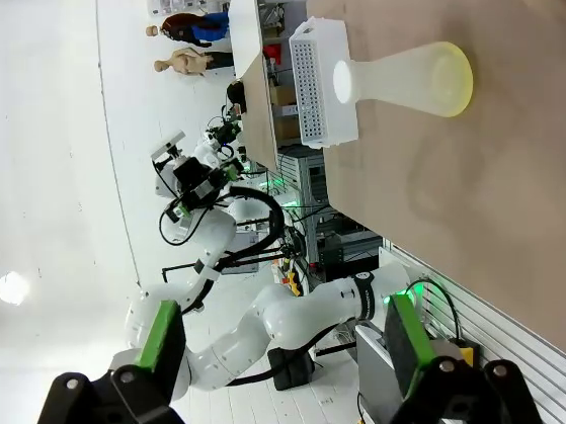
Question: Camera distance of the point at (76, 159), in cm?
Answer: 396.8 centimeters or so.

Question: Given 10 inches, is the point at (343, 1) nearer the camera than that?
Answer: No.

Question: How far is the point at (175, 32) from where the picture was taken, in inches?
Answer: Close to 142.1 inches.

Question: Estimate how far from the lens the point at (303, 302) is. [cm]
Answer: The camera is 84.1 centimeters from the point at (303, 302).

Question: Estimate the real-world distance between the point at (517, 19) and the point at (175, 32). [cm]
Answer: Straight line: 401.7 centimeters.

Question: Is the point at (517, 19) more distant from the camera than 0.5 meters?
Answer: No.

